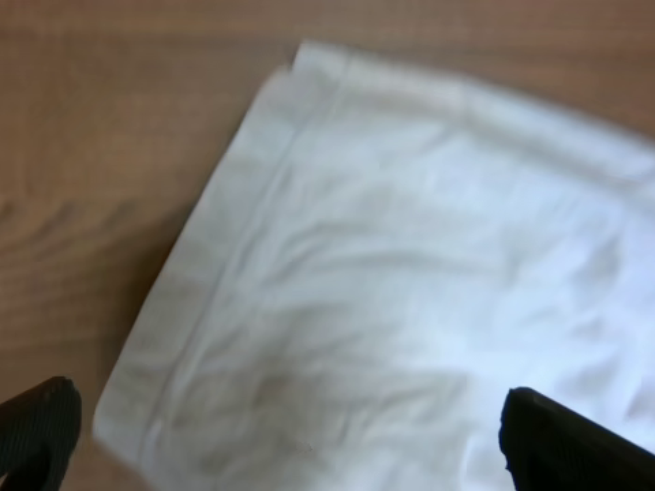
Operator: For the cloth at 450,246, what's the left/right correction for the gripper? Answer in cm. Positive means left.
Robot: -9.0
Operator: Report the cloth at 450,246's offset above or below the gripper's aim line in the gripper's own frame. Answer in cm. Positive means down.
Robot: 3.8
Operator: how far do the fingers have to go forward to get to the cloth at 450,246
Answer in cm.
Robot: 15.6
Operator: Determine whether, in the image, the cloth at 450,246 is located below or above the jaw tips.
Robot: above
